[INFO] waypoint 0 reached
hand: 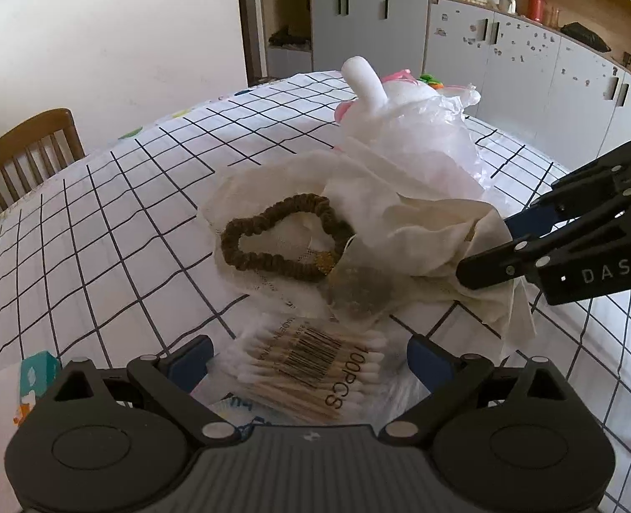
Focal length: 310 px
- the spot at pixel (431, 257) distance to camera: 17.1 cm
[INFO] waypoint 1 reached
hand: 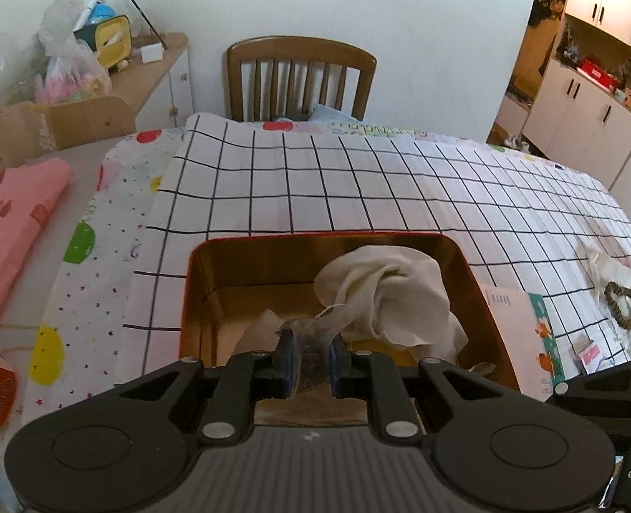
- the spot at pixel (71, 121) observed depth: 33.5 cm
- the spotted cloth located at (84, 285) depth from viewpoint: 21.8 cm
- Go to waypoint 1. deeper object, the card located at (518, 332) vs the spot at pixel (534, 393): the card located at (518, 332)
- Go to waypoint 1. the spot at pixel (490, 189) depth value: 37.6 cm
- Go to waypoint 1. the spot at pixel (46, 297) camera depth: 20.2 cm
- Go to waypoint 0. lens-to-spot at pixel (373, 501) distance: 4.0 cm
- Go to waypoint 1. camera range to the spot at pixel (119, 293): 22.0 cm
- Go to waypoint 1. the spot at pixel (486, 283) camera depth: 26.9 cm
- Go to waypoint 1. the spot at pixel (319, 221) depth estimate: 29.5 cm
